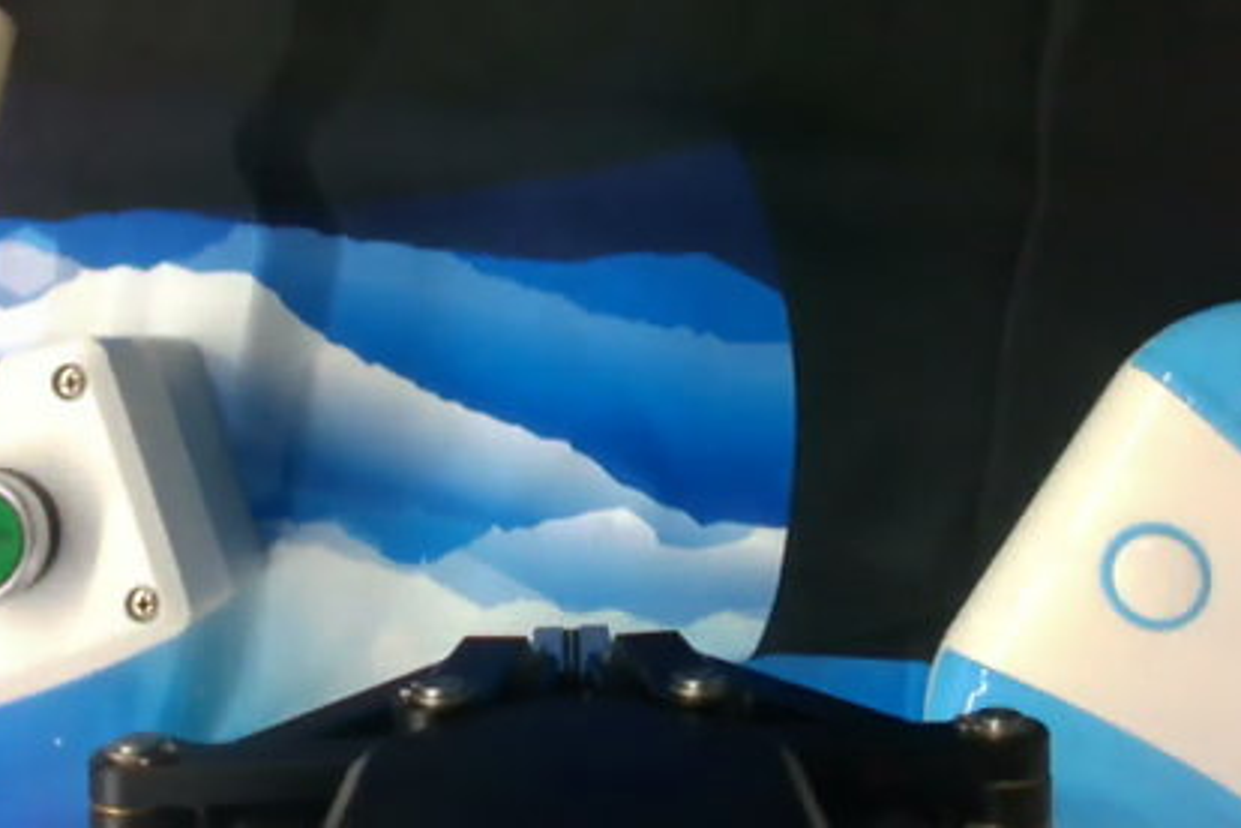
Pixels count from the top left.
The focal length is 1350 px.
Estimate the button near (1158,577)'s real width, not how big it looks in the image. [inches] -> 1.0
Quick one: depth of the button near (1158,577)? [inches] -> 13.5
